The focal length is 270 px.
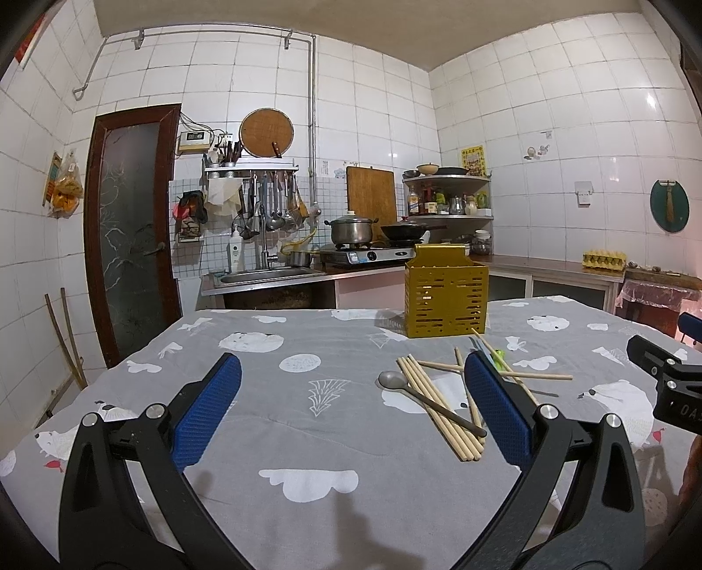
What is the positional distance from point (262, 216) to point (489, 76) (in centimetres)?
223.6

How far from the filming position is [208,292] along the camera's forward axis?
0.986m

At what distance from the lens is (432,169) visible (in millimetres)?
1937

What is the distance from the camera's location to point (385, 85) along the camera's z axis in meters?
1.961

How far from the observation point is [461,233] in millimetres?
2223

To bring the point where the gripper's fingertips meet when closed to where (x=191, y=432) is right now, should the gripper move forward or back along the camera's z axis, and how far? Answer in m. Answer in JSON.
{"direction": "back", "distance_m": 0.067}

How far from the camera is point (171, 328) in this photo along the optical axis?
491 mm

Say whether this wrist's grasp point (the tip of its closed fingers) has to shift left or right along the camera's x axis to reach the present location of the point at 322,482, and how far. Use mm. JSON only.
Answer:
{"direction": "left", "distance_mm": 22}

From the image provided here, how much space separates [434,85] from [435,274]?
275.0 cm

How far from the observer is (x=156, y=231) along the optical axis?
51.01 inches

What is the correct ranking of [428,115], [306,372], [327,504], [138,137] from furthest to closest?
[428,115] → [138,137] → [306,372] → [327,504]

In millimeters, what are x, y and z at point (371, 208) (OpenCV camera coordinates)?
(156, -526, 1985)

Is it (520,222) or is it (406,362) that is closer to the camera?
(406,362)

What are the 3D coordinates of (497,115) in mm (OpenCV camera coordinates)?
(1223, -1365, 1723)

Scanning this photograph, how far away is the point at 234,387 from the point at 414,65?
3.096m

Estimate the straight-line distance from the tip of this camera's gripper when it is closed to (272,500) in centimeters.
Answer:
14.5

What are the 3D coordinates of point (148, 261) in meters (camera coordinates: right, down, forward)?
(-1.212, -0.103, 1.297)

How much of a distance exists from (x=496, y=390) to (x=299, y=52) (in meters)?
2.367

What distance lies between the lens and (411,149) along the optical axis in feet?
7.100

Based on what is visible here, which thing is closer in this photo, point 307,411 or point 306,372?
point 307,411

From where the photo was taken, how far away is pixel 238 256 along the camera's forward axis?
1.496 meters

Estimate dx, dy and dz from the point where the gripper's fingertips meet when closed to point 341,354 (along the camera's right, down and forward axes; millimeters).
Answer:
(-14, 83, 281)

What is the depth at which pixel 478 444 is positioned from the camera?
0.629 feet

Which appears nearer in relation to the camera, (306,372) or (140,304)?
(306,372)

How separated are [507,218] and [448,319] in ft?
6.055

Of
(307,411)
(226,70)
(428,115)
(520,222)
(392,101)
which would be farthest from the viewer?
(428,115)

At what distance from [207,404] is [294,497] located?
143 mm
